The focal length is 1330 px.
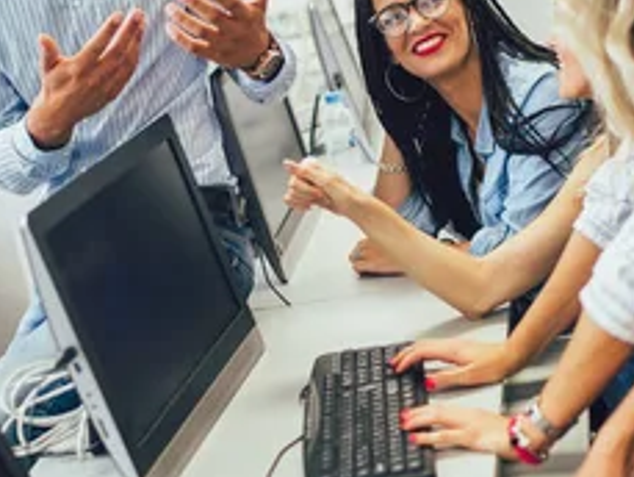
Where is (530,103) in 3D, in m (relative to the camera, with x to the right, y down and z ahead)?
(0.34, -0.22, 2.14)

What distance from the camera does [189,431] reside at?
5.50 feet

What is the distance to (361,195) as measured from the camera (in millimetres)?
1914

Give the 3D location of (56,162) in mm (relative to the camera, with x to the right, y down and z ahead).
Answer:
(-447, -131, 2277)

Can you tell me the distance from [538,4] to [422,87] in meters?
1.53

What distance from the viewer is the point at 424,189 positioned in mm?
2387

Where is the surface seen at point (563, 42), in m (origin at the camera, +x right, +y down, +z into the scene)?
(0.33, -0.26, 1.75)

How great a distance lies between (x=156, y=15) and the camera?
2.45m

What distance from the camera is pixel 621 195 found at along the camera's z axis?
5.56ft

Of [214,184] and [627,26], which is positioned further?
[214,184]

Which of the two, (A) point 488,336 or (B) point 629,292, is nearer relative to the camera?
(B) point 629,292

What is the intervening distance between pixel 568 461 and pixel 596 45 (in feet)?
1.67

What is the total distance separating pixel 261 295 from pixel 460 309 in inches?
18.2

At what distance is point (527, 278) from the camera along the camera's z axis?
1.94 m

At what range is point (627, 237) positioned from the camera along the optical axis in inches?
57.3

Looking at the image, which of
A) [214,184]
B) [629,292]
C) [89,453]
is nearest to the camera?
[629,292]

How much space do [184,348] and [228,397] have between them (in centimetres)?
14

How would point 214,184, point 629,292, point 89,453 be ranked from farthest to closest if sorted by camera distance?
1. point 214,184
2. point 89,453
3. point 629,292

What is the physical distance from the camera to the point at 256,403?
1.83 m

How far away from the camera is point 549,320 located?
178cm

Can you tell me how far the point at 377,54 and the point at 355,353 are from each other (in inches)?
24.2

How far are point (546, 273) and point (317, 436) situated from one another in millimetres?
501
